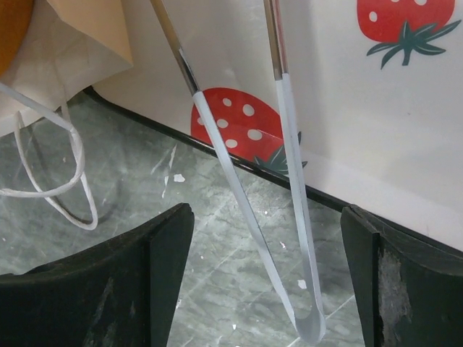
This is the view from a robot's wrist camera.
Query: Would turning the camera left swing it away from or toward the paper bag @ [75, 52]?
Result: Toward
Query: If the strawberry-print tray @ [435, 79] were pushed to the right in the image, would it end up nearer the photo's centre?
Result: No
